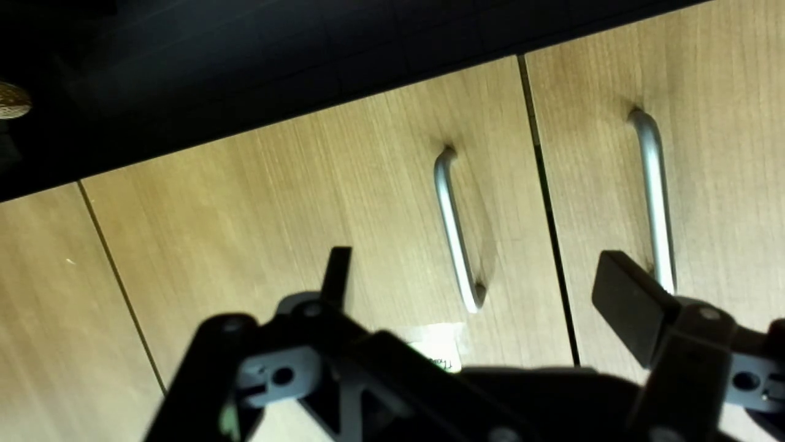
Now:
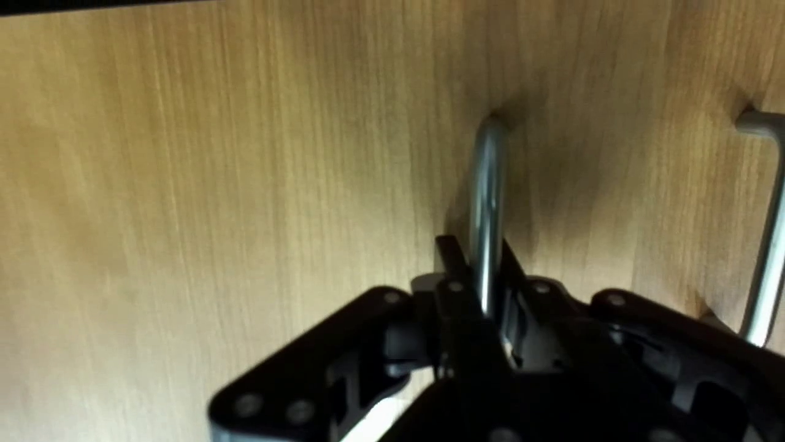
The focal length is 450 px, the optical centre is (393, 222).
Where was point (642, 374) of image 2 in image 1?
on the gripper
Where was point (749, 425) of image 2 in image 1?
on the gripper
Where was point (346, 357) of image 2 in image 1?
on the gripper
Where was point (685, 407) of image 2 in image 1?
on the gripper
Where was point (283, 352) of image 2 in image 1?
on the gripper
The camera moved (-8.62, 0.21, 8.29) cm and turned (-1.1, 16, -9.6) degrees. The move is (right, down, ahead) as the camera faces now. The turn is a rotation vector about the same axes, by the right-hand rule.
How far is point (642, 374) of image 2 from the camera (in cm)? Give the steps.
In image 1: it moves with the camera, so can't triangulate
Depth ≈ 8.7 cm
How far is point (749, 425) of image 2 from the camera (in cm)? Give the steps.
In image 1: it moves with the camera, so can't triangulate
Depth ≈ 9.1 cm
